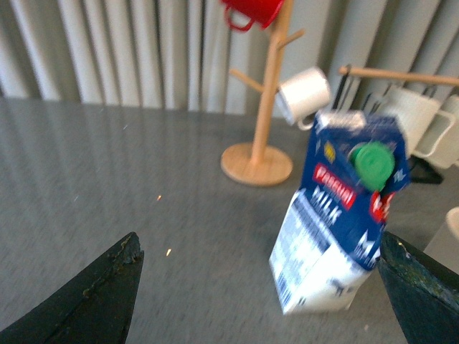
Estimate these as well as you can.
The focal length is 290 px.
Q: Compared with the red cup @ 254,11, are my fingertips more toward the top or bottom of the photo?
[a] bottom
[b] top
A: [a]
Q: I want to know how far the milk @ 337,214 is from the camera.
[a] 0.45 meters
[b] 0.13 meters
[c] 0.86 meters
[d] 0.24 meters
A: [d]
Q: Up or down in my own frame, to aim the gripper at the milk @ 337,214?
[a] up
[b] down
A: [b]
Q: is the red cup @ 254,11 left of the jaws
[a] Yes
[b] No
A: [b]
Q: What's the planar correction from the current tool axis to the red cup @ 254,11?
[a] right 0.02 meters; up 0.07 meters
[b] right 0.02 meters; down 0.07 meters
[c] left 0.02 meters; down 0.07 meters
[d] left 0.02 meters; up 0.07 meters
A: [a]
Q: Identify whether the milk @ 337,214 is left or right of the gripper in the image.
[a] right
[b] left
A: [a]
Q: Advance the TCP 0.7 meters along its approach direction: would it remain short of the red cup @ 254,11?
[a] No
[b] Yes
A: [a]
